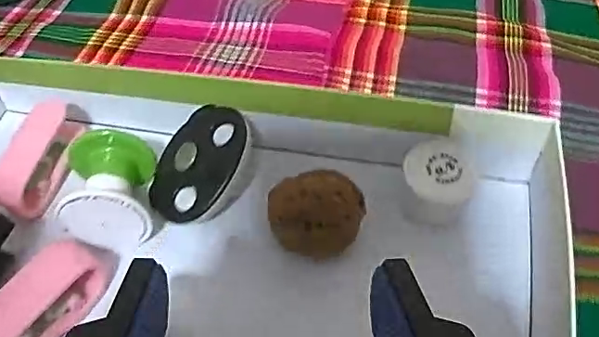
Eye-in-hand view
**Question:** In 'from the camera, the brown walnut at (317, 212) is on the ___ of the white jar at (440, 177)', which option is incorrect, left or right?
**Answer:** right

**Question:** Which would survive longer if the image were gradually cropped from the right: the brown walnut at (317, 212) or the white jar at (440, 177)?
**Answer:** the brown walnut

